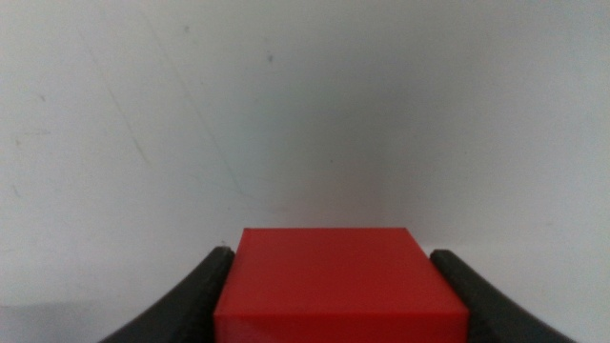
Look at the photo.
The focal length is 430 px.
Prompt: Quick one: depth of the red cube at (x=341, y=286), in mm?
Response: Roughly 94 millimeters.

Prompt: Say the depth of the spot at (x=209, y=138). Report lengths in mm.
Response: Somewhere near 148 millimeters.

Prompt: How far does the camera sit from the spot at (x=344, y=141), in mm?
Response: Its depth is about 147 millimeters.

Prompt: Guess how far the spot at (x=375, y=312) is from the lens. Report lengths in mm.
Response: The spot at (x=375, y=312) sits about 85 millimeters away.

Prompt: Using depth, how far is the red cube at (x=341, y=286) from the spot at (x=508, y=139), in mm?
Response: About 91 millimeters apart.

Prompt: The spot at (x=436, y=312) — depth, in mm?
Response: Looks like 87 millimeters.

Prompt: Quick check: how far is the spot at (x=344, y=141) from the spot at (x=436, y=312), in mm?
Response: It comes to 73 millimeters.

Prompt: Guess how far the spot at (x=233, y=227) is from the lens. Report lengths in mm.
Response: Somewhere near 153 millimeters.

